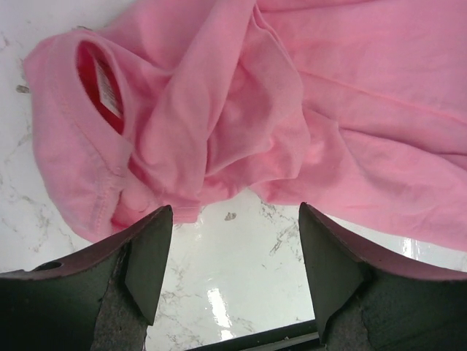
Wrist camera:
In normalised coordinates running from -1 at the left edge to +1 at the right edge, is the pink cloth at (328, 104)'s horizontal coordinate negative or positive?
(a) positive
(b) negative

a

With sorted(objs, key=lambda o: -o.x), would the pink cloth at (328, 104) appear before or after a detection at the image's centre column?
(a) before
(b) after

a

